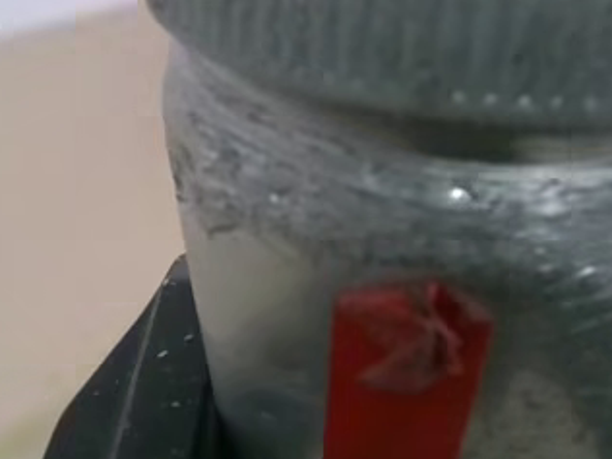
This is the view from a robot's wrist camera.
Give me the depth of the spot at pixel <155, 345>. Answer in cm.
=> Its depth is about 7.0 centimetres.
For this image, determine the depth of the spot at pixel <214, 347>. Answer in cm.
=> That's 6.2 centimetres.
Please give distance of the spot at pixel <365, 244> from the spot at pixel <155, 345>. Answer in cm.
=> The distance is about 2.6 centimetres.
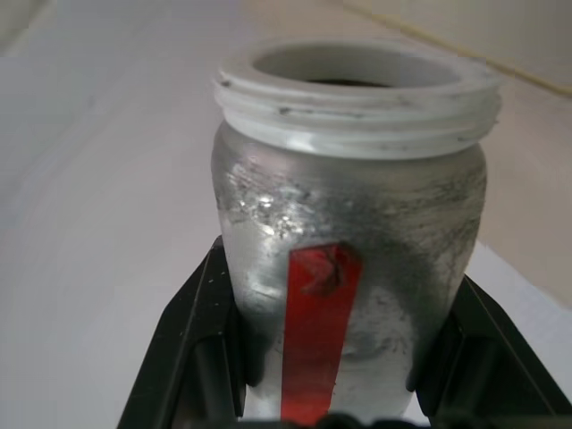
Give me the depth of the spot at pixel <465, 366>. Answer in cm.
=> Its depth is about 6.3 centimetres.
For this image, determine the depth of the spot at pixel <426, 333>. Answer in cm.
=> That's 6.2 centimetres.
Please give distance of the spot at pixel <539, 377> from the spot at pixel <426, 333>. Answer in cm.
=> The distance is about 1.8 centimetres.
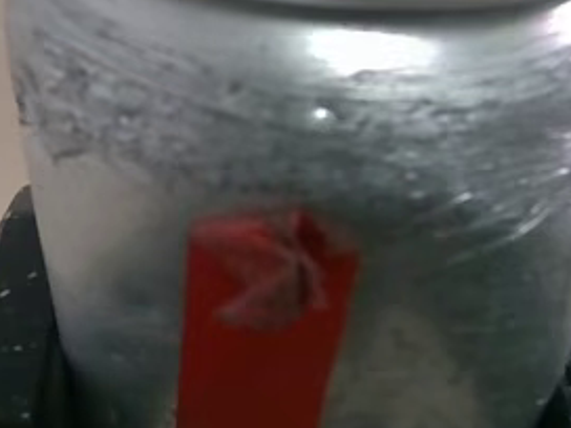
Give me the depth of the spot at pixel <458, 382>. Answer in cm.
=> Its depth is about 6.0 centimetres.
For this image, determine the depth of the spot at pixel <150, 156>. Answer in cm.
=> That's 5.3 centimetres.
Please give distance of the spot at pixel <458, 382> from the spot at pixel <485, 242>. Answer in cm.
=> The distance is about 1.1 centimetres.
